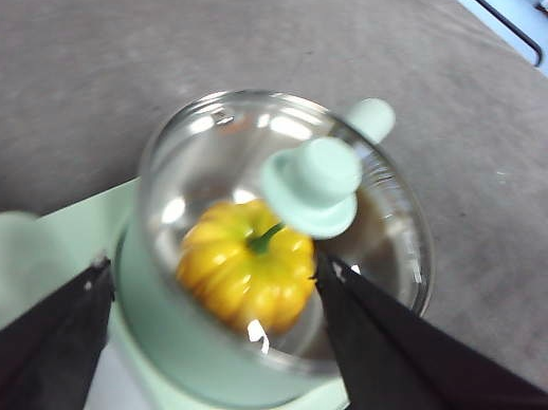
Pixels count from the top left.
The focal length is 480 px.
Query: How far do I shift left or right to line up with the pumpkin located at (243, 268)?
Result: Right: 13 millimeters.
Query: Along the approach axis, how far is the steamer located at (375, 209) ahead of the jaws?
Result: 152 millimeters.
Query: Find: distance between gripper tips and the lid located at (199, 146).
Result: 146 millimeters.
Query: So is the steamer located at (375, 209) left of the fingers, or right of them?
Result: Right.
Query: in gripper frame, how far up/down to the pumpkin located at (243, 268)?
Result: Down: 77 millimeters.
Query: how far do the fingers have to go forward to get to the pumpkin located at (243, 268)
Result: 117 millimeters.
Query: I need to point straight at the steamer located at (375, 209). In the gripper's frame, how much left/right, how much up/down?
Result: Right: 92 millimeters, down: 59 millimeters.
